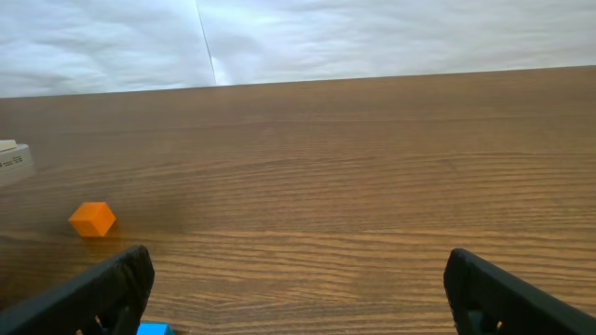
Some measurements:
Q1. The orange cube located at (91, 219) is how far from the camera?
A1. About 30.8 cm

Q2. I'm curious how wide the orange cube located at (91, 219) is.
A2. About 4.1 cm

